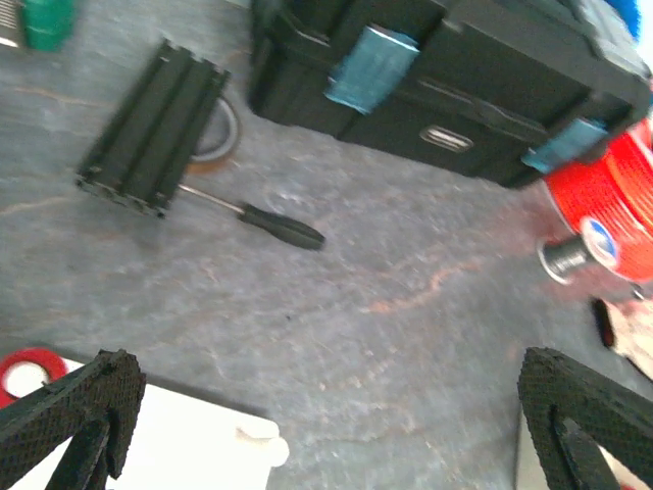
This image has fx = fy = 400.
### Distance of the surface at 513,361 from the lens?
Around 41.6 centimetres.

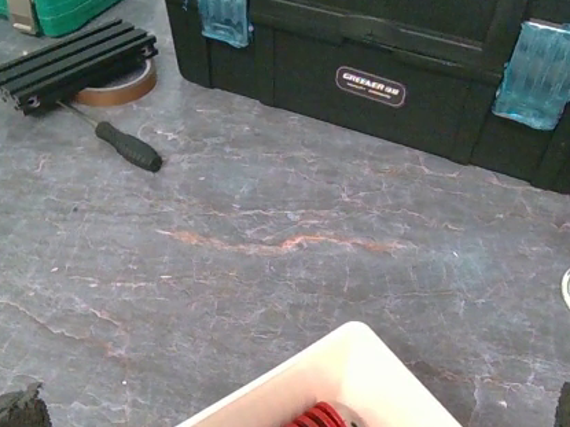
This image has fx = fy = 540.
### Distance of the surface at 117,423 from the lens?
Around 29.0 centimetres.

